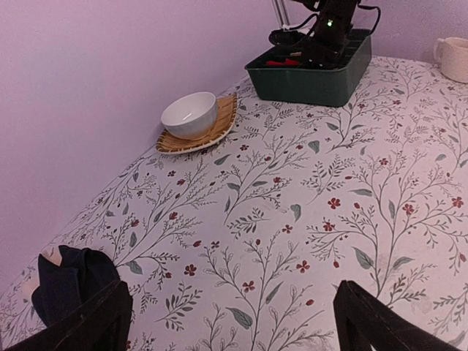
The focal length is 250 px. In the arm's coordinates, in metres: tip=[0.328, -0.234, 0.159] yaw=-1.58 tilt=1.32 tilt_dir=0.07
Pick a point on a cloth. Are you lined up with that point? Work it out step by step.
Cloth: at (85, 272)
Going straight down, the gripper lands at: (282, 348)
Error right in the image ≈ -0.285 m
Error up in the image ≈ 0.103 m
Image right, in the arm's axes = (cos(yaw), sin(yaw)) = (cos(-1.58), sin(-1.58)) = (-0.009, -1.000)
Image up, in the arm's axes = (-sin(yaw), cos(yaw)) = (1.000, -0.009)
Move = error right × image right + error up × image up = -0.285 × (-0.009, -1.000) + 0.103 × (1.000, -0.009) = (0.106, 0.284) m
New position = tip + move = (0.328, -0.234) + (0.106, 0.284) = (0.434, 0.050) m
Length of the move = √(0.106² + 0.284²) = 0.303 m
Lined up (within 0.02 m)? 0.303 ≥ 0.02, so no
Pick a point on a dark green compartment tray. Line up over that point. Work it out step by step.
Dark green compartment tray: at (314, 87)
Going straight down, the gripper lands at: (282, 348)
Error right in the image ≈ 0.128 m
Error up in the image ≈ 0.396 m
Image right, in the arm's axes = (cos(yaw), sin(yaw)) = (cos(-1.58), sin(-1.58)) = (-0.009, -1.000)
Image up, in the arm's axes = (-sin(yaw), cos(yaw)) = (1.000, -0.009)
Move = error right × image right + error up × image up = 0.128 × (-0.009, -1.000) + 0.396 × (1.000, -0.009) = (0.395, -0.132) m
New position = tip + move = (0.328, -0.234) + (0.395, -0.132) = (0.723, -0.366) m
Length of the move = √(0.395² + (-0.132)²) = 0.416 m
Lined up already (within 0.02 m)? 0.416 ≥ 0.02, so no
